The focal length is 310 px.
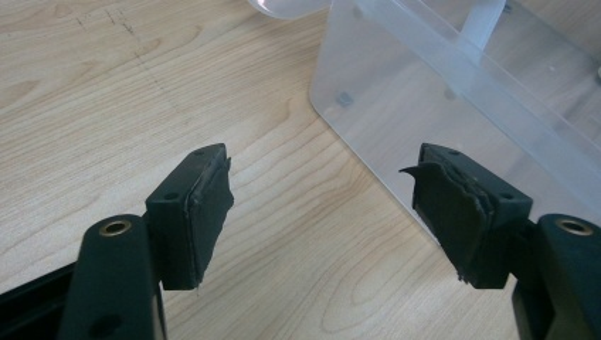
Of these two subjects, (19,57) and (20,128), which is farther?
(19,57)

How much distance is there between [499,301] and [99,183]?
0.241 metres

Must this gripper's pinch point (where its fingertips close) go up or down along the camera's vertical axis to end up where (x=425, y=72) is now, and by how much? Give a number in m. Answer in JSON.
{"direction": "up", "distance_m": 0.051}

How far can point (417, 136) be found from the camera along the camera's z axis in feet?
0.528

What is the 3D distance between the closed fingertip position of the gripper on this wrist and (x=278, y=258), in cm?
7.3

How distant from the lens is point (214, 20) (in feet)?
0.814

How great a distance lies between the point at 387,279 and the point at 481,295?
0.058 meters

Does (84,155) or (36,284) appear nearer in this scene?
(36,284)

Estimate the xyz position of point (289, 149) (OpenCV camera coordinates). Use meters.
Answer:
(-0.007, -0.014, 0.204)

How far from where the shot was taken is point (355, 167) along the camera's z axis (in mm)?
206

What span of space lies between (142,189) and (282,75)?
4.99 inches

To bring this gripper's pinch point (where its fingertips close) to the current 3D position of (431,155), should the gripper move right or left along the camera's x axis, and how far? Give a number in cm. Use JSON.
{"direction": "right", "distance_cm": 3.3}

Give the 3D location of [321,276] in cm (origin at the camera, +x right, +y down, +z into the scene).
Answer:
(1.1, 5.9, 16.9)

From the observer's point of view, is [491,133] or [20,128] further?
[20,128]

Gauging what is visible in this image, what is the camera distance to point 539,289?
0.065m

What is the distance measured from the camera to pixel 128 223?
0.232 ft

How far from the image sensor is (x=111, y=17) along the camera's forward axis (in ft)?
0.758

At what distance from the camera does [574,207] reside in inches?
4.49

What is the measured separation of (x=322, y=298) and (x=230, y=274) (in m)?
0.051

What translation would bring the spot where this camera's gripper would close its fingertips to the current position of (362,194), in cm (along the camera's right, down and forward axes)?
(3.0, 0.8, 8.4)

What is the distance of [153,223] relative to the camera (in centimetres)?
7.3

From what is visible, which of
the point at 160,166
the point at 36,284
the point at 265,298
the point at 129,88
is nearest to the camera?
the point at 36,284

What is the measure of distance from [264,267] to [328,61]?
127mm

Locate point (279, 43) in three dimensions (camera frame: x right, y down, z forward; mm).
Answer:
(-17, -103, 249)

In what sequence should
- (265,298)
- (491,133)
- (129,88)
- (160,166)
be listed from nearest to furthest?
(491,133)
(265,298)
(160,166)
(129,88)

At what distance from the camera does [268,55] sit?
24.0 cm
